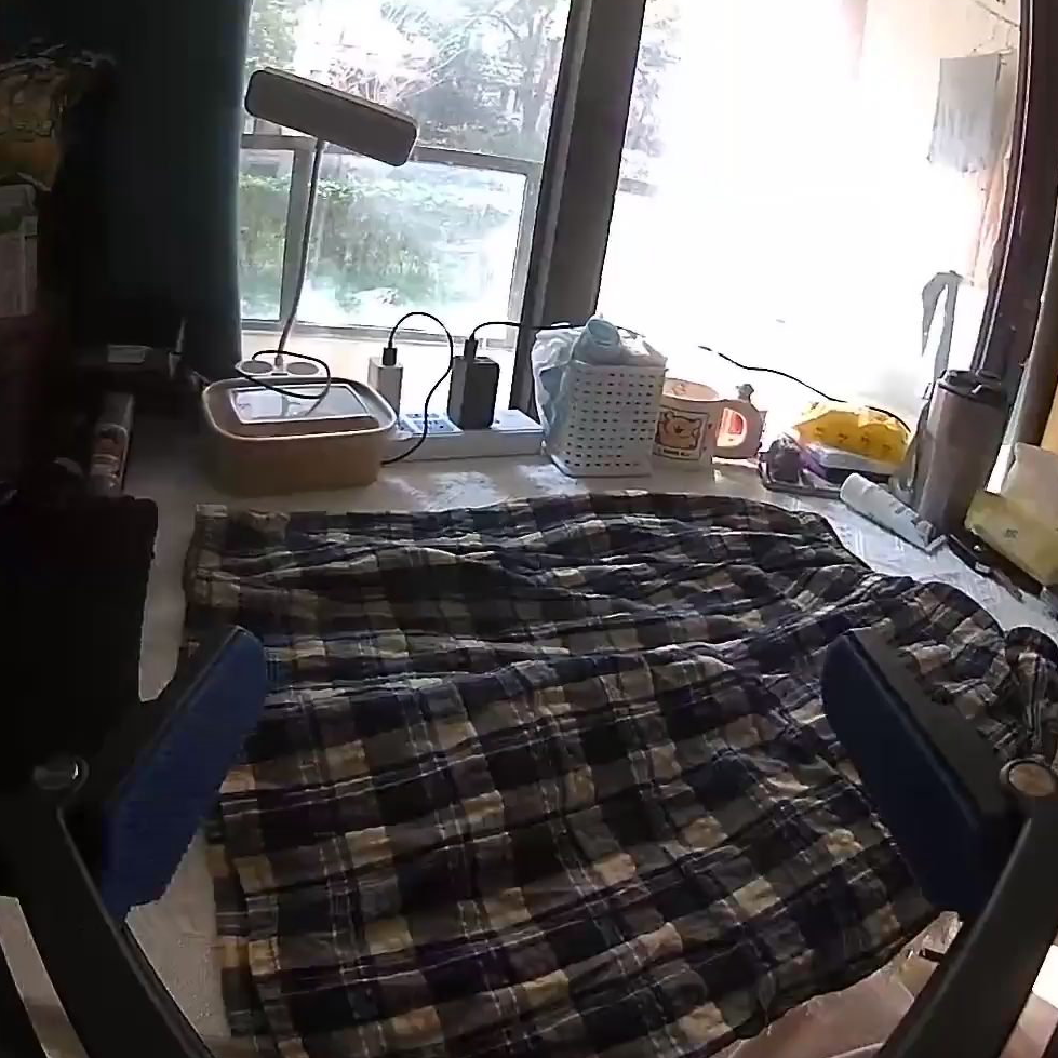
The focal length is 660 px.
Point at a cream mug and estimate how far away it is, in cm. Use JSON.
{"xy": [692, 414], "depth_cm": 69.5}
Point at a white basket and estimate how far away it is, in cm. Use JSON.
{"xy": [607, 418], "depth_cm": 65.4}
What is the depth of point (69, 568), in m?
0.323
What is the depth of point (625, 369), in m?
0.636
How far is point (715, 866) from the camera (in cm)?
23.4
